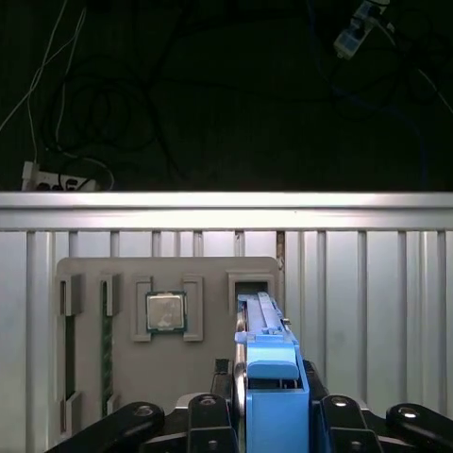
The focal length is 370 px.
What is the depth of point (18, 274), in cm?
35.4
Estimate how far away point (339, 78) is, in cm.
121.4
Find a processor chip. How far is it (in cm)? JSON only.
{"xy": [166, 307], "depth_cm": 33.6}
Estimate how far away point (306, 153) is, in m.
1.209
